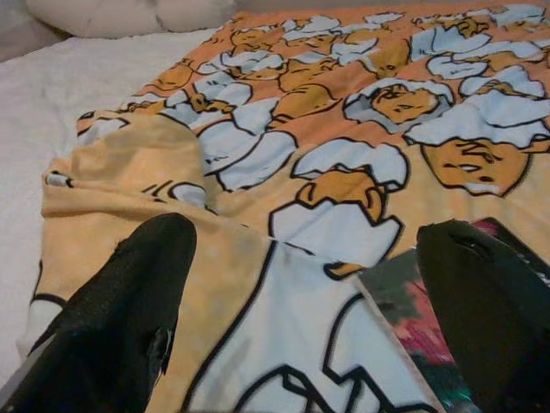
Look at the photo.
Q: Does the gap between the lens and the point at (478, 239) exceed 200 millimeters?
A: no
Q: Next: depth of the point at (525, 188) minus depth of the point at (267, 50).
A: -496 millimeters
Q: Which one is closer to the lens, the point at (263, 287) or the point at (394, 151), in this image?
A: the point at (263, 287)
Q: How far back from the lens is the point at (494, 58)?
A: 656 millimeters
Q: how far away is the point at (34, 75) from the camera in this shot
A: 1018 millimeters
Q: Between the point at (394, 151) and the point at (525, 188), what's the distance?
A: 143 millimeters
